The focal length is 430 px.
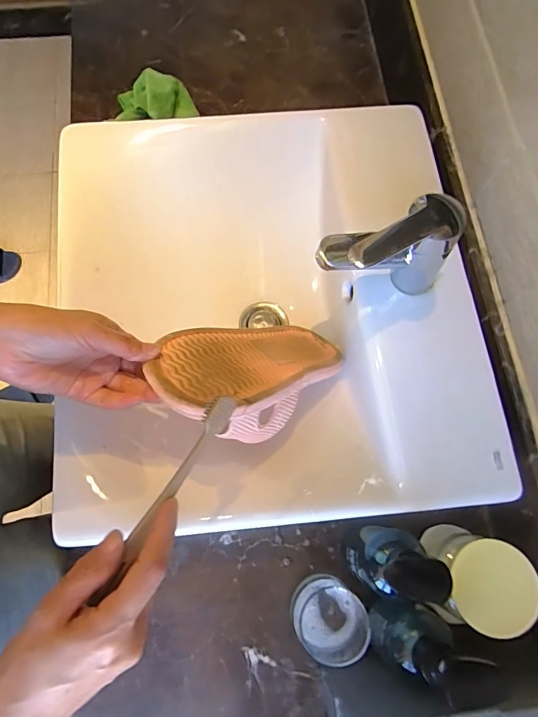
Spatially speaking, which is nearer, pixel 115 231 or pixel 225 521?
pixel 225 521

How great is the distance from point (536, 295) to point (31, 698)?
0.514 metres

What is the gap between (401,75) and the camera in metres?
0.687

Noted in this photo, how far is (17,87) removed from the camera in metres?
1.446

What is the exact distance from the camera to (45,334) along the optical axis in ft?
0.900

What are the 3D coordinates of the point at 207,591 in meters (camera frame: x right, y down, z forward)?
(-0.071, 0.265, 0.477)

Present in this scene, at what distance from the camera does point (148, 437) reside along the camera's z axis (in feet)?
1.366

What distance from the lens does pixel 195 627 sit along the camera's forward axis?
0.465 metres

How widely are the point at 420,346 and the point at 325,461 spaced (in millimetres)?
156

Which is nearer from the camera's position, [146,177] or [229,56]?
[146,177]

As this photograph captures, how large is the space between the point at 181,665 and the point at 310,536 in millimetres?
196

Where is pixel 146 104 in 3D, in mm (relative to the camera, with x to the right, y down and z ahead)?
(-181, -371, 620)

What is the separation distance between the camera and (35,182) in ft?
4.214

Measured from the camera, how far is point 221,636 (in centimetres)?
46.6

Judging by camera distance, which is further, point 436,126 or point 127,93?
point 127,93

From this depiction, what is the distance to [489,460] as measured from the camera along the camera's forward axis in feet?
1.365

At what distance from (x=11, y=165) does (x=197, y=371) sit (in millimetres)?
1468

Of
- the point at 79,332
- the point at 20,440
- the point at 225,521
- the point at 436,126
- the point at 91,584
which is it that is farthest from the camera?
the point at 436,126

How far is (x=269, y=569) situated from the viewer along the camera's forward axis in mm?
490

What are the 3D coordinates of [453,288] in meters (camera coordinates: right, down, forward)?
(0.190, -0.072, 0.458)

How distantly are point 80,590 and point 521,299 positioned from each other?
0.478 meters

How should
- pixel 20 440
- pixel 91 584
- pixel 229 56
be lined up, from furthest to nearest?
pixel 229 56 > pixel 20 440 > pixel 91 584

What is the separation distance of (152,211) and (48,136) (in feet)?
4.049
